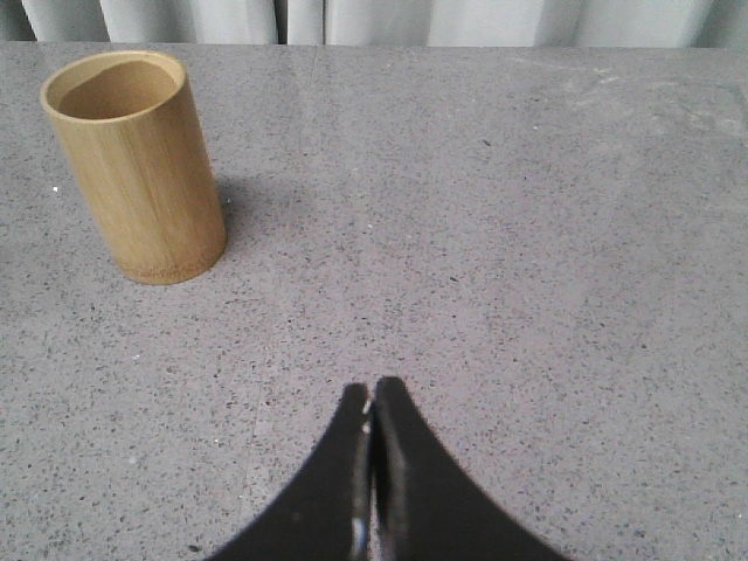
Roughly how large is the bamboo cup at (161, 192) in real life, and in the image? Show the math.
Real span: about 14.6 cm
Opposite edges: (99, 54), (198, 274)
Span in the image = sqrt((198 - 99)^2 + (274 - 54)^2) = 241 px
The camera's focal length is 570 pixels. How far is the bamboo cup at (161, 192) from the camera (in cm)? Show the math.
Distance = focal length * real span / span in the image = 570 * 14.6 / 241 = 34.5 cm
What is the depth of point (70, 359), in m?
0.350
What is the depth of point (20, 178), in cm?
47.4
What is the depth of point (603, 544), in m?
0.279
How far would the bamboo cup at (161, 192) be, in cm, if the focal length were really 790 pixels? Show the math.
Distance = focal length * real span / span in the image = 790 * 14.6 / 241 = 47.9 cm
